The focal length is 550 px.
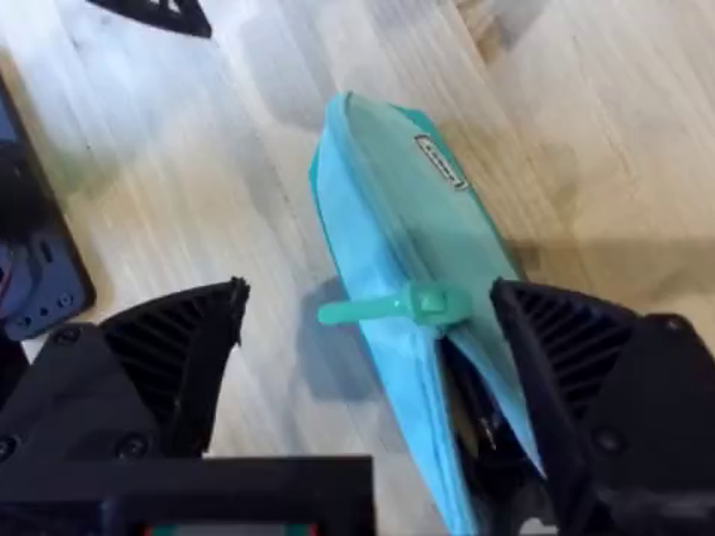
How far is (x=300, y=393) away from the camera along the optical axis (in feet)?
1.12

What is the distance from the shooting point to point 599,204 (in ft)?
0.97

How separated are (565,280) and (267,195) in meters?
0.18

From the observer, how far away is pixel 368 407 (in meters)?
0.33

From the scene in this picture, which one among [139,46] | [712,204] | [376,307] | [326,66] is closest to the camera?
[376,307]

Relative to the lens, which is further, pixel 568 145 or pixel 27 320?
pixel 27 320

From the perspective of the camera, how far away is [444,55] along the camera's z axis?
0.31 metres

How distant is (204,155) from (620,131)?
9.75 inches

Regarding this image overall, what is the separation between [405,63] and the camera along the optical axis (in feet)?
1.04

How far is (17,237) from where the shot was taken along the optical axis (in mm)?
378

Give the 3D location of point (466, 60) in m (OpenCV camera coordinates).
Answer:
(0.063, -0.119, 0.309)

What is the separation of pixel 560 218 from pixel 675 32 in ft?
0.37

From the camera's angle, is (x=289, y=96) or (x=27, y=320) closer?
(x=289, y=96)

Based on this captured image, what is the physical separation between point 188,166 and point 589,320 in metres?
0.28

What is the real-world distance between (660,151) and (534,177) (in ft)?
0.22

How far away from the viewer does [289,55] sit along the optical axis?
0.34 m

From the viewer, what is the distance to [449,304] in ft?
0.71

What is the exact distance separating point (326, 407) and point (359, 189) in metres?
0.16

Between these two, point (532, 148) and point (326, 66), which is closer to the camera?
point (532, 148)

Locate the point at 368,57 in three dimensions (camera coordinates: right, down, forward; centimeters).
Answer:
(0.7, -12.6, 32.3)

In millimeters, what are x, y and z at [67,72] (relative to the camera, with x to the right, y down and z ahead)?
(-198, -134, 374)

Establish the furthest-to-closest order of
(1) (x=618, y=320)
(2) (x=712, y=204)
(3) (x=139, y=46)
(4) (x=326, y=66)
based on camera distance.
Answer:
(3) (x=139, y=46) → (4) (x=326, y=66) → (2) (x=712, y=204) → (1) (x=618, y=320)

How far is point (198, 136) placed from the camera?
1.155 feet
